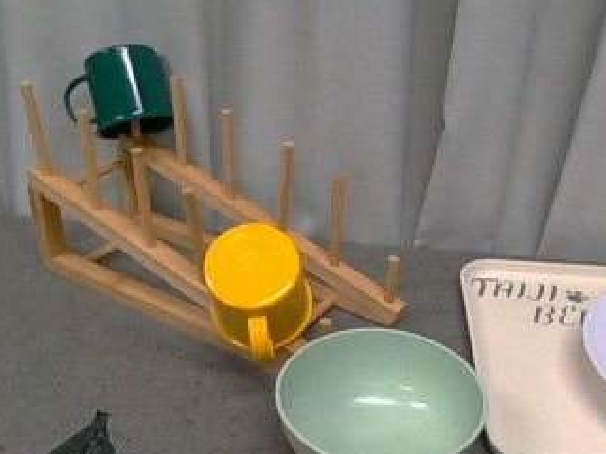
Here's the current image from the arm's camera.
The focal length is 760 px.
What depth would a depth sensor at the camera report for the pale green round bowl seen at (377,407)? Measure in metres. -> 0.529
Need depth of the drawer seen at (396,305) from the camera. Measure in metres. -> No drawer in this image
